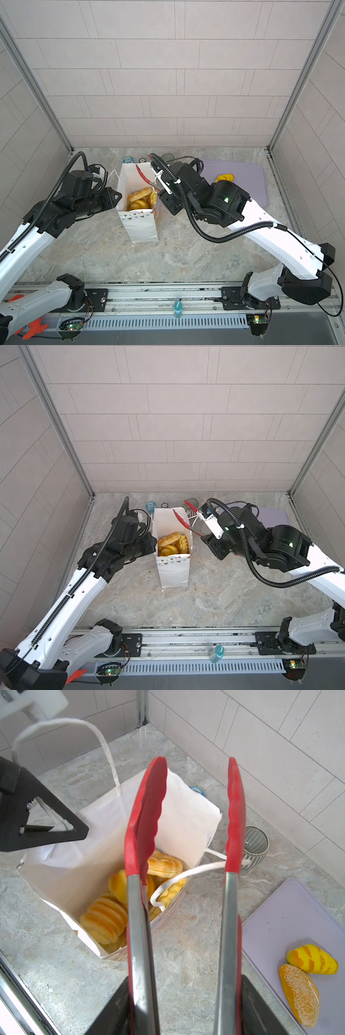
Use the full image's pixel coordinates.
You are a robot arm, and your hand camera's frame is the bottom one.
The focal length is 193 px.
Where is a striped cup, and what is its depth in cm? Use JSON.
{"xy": [254, 845], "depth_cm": 52.0}
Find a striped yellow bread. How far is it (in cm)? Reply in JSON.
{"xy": [312, 963], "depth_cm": 43.6}
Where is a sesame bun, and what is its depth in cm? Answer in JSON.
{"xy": [298, 993], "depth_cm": 39.5}
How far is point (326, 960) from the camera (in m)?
0.45
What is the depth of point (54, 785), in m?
0.53
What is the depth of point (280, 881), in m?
0.55
